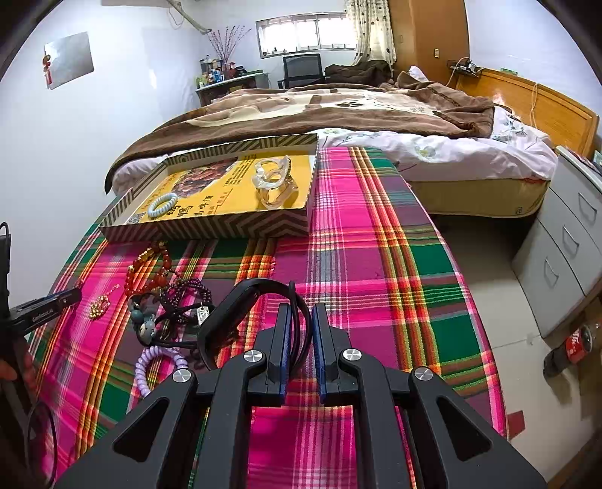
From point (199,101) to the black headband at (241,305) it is 2.824 m.
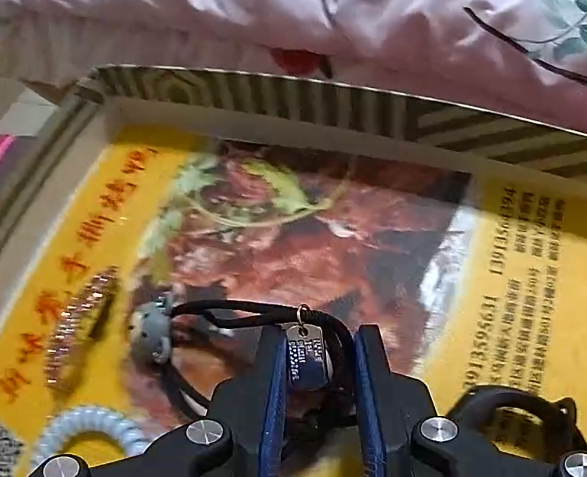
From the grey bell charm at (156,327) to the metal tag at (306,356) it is 0.052 m.
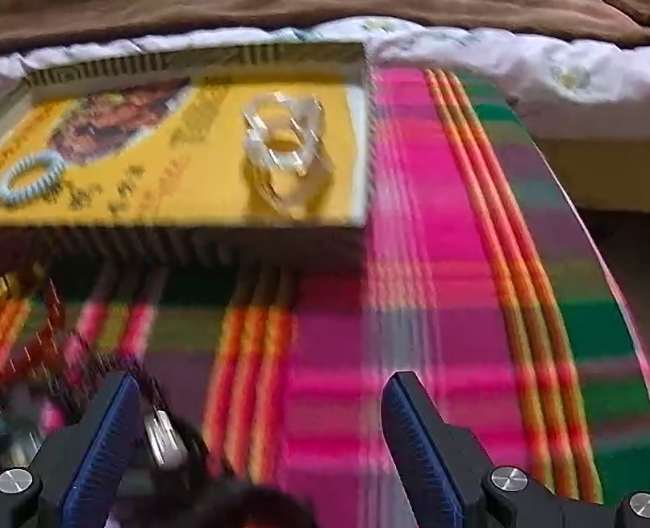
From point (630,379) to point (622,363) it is 0.009 m.
